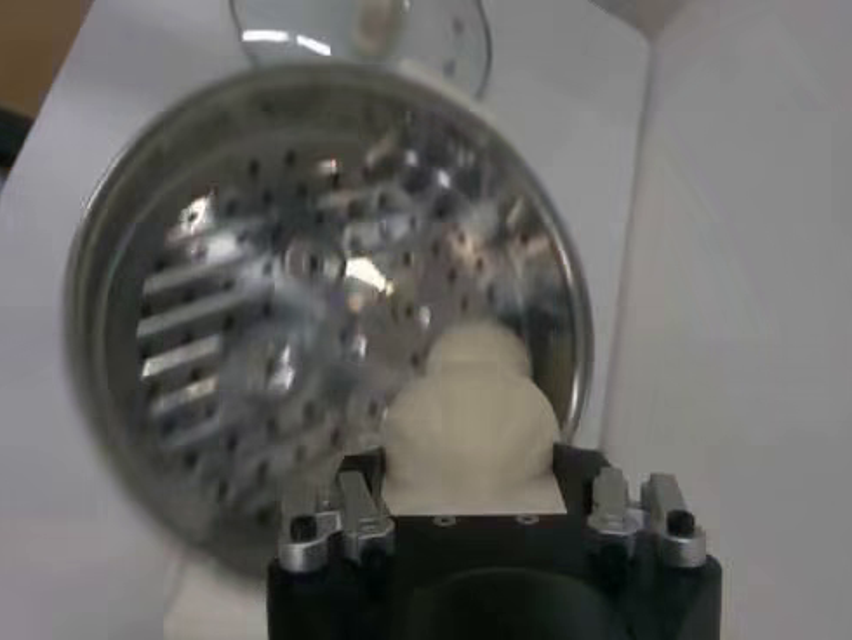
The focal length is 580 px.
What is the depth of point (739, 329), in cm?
51.6
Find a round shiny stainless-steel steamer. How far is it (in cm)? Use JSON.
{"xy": [324, 218], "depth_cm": 39.0}
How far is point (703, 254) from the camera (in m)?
0.58
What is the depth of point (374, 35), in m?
0.58
